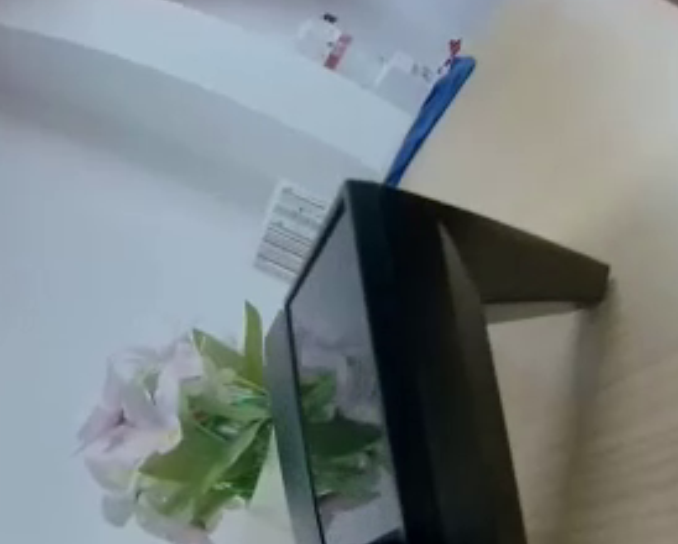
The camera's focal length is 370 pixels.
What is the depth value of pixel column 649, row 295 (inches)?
3.9 inches.
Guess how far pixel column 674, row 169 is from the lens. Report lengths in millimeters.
111 millimeters.
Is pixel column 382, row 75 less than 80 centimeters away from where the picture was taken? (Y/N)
N.
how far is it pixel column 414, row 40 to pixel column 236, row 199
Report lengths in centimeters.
259.3 centimeters.
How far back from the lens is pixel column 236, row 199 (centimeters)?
131.3 centimeters.
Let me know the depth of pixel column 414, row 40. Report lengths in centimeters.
305.1 centimeters.
